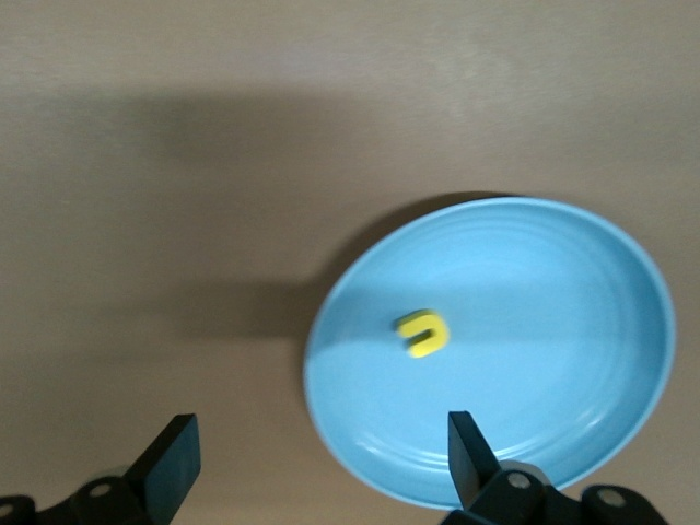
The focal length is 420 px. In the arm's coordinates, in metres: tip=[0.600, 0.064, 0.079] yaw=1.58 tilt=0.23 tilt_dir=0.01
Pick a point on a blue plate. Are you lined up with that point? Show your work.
Blue plate: pixel (552, 305)
Spot straight below the gripper: (330, 335)
Error right in the picture: about 0.124 m
Error up in the picture: about 0.009 m
Picture right, in the arm's axes = (cos(yaw), sin(yaw)) = (cos(1.58), sin(1.58)) = (-0.009, 1.000)
Picture up, in the arm's axes = (-sin(yaw), cos(yaw)) = (-1.000, -0.009)
Move = error right * picture right + error up * picture up = 0.124 * (-0.009, 1.000) + 0.009 * (-1.000, -0.009) = (-0.010, 0.124) m
New position = tip + move = (0.600, 0.064) + (-0.010, 0.124) = (0.590, 0.188) m
Distance to move = sqrt((-0.010)^2 + 0.124^2) = 0.124 m
Lined up (within 0.02 m)? 0.124 >= 0.02, so no
